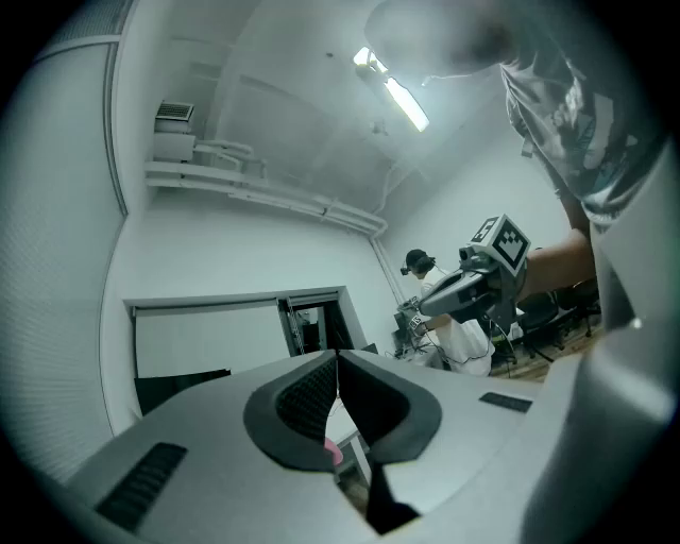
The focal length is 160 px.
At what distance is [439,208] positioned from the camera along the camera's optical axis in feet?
7.31

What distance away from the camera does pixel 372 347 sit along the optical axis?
63.09 inches

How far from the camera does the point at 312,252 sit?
2.00 metres

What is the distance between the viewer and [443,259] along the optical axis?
2.20 meters

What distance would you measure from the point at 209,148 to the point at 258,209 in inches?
35.90

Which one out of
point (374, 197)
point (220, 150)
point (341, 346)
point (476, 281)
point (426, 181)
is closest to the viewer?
point (476, 281)

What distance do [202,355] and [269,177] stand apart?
2349mm

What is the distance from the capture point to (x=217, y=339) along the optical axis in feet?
3.46

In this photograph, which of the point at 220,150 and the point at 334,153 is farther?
the point at 334,153

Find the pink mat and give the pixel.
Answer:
[333, 449]

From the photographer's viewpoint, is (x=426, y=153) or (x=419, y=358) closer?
(x=419, y=358)

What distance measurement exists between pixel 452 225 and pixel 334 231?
6.067 feet

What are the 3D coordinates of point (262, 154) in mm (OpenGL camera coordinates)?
(-1006, 1608, -1785)

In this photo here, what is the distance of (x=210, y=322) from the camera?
1087mm

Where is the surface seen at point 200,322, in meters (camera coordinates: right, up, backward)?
(-1.103, -0.407, -1.035)

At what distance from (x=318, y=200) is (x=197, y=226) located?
4.614 feet

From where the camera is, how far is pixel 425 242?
2427 mm

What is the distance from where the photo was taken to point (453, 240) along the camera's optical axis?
208.2cm
